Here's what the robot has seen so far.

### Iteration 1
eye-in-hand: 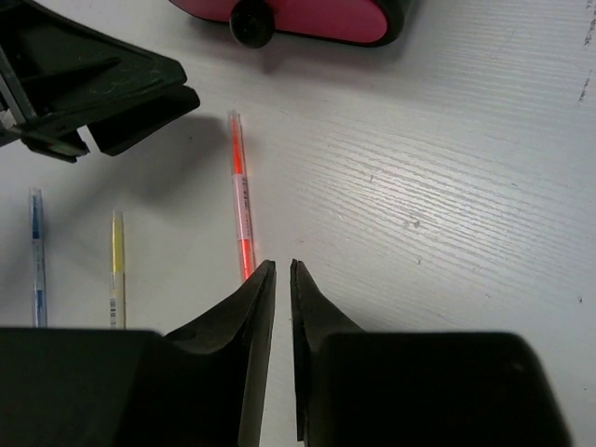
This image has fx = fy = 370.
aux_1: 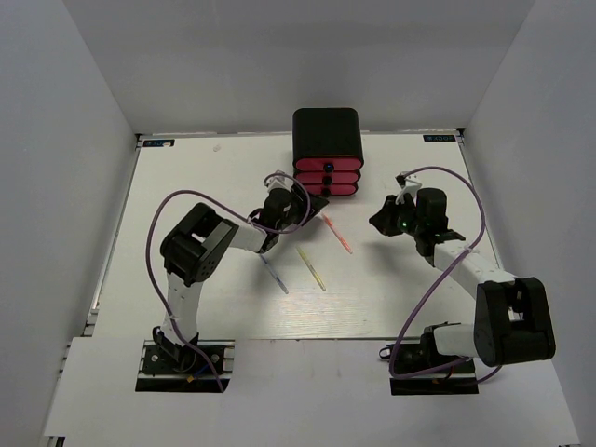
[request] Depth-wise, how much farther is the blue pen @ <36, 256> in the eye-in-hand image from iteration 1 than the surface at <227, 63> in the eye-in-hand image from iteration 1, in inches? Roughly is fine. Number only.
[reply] 2

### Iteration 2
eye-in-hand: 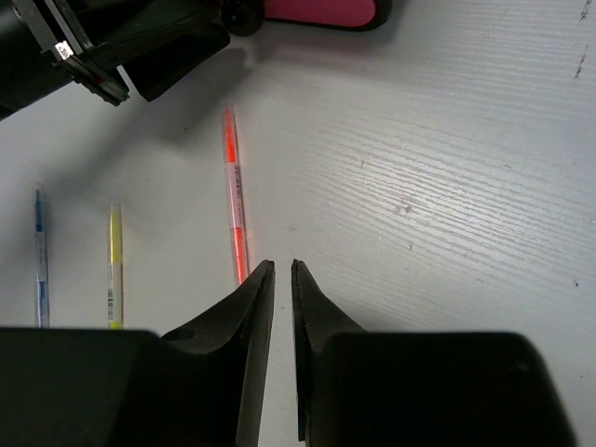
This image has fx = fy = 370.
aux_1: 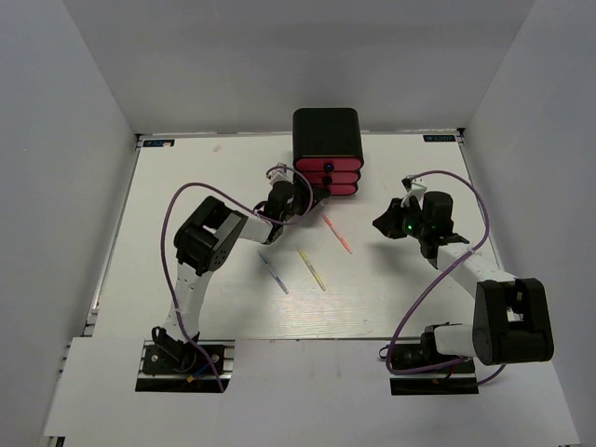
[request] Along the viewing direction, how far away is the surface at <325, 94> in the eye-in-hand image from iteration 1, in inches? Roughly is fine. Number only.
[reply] 10
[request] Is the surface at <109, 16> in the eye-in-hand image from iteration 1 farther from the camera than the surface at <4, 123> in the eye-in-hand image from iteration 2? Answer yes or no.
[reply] No.

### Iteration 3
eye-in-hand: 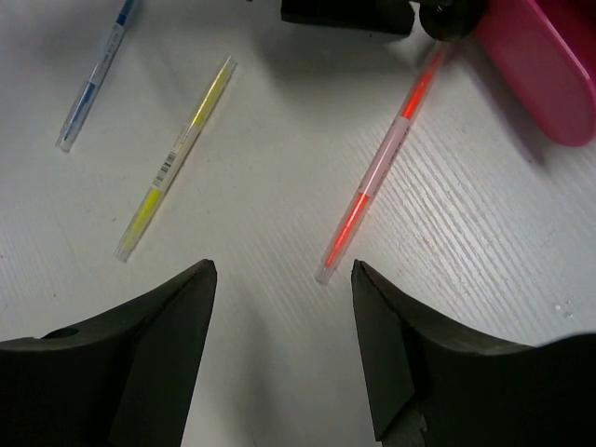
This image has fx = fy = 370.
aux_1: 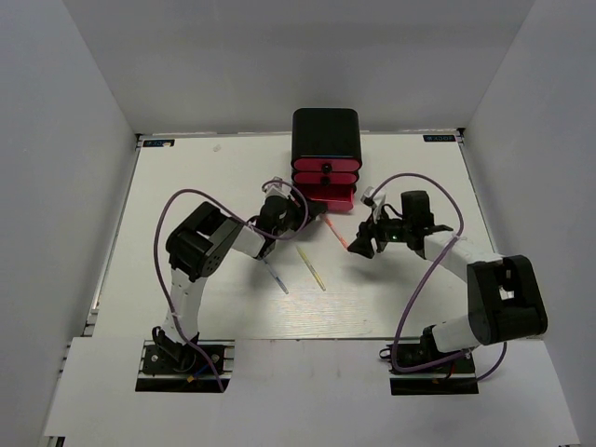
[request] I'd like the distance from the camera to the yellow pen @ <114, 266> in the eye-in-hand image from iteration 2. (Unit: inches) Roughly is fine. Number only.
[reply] 12
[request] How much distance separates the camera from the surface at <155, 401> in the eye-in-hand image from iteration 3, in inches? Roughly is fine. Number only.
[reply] 4
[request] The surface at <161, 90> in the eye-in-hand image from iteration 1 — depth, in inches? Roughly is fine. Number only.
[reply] 8
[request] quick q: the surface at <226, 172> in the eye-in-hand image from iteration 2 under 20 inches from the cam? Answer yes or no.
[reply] Yes.
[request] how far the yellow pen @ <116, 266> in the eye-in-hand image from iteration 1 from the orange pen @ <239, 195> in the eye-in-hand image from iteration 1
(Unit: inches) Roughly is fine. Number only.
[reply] 5
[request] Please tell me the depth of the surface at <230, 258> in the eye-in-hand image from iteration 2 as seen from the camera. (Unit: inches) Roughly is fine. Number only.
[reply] 10
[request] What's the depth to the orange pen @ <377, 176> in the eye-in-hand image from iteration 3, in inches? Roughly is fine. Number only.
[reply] 8
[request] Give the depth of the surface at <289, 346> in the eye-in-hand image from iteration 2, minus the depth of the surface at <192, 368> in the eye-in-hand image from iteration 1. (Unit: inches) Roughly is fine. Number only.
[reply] 8
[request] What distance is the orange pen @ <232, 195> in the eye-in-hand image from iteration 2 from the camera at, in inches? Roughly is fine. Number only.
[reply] 10
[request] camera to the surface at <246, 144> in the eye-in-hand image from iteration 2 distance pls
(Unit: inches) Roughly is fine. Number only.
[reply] 11
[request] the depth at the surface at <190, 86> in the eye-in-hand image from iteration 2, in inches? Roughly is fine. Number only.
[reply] 12
